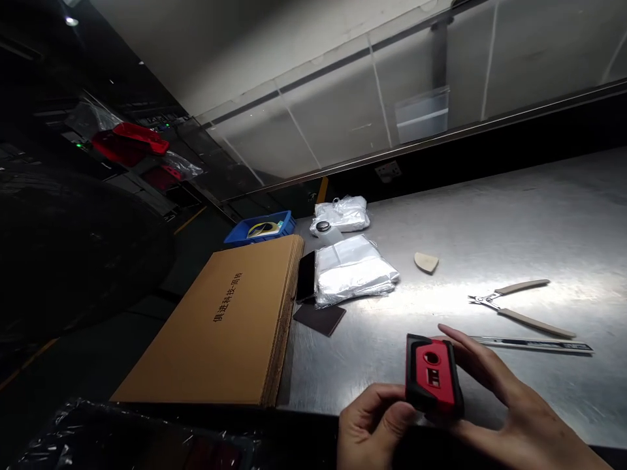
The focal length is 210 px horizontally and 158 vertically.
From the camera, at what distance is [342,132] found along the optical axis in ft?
1.87

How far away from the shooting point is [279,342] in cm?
39.9

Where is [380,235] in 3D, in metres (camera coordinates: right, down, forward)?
(0.190, 0.001, 0.573)

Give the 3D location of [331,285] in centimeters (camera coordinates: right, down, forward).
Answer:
(4.1, 15.1, 45.5)

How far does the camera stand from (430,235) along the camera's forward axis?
512mm

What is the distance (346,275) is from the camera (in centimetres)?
46.4

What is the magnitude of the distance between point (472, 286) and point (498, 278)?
5.0 centimetres

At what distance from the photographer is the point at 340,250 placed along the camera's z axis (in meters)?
0.54

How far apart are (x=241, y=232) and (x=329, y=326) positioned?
1.899 ft

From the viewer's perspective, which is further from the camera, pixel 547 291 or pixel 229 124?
pixel 229 124

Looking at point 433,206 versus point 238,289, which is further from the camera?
point 433,206

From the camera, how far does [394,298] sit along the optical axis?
16.19 inches

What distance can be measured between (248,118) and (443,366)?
2.565ft

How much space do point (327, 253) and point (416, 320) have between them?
0.28 metres

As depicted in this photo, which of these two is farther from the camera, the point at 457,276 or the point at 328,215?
the point at 328,215

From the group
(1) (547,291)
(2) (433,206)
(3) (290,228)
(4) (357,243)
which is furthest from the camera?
(3) (290,228)

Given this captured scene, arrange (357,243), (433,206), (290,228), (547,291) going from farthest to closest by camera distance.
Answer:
(290,228) → (433,206) → (357,243) → (547,291)

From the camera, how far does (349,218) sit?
62.3cm

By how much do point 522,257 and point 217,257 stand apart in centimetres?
80.0

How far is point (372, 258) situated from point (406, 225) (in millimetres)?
188

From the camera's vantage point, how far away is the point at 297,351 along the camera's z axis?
1.298 ft

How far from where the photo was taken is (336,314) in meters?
0.42

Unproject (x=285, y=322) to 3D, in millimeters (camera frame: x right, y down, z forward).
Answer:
(-60, 247, 434)
